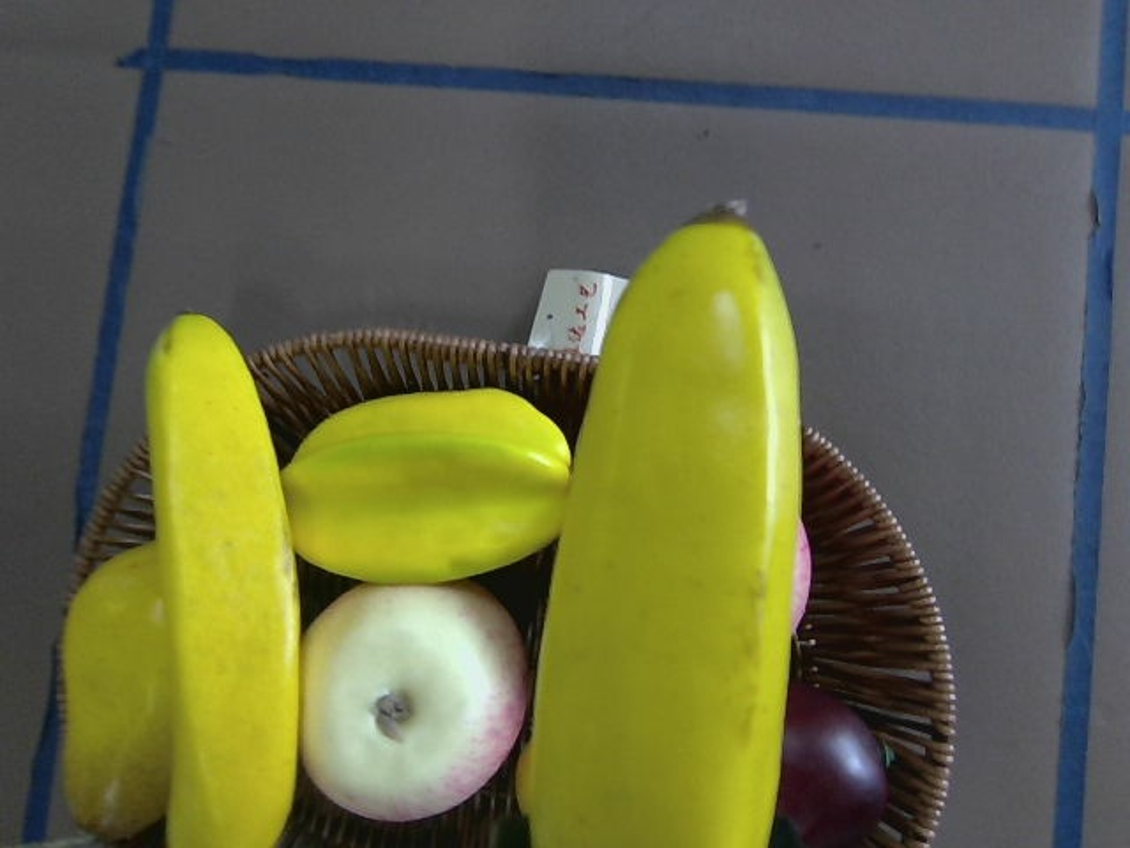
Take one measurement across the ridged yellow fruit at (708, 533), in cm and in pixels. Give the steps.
True size ≈ 3.9 cm
Opposite edges: (563, 522), (795, 541)
Apparent size = √((795 − 563)² + (541 − 522)²) = 233 px
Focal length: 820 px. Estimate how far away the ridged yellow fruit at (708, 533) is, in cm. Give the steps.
Distance = focal length × true size ÷ apparent size = 820 × 3.9 ÷ 233 = 13.7 cm
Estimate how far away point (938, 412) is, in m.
0.320
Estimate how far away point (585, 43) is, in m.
0.346
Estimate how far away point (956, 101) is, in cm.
33.0
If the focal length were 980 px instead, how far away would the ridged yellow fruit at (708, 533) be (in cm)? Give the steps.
Distance = focal length × true size ÷ apparent size = 980 × 3.9 ÷ 233 = 16.4 cm
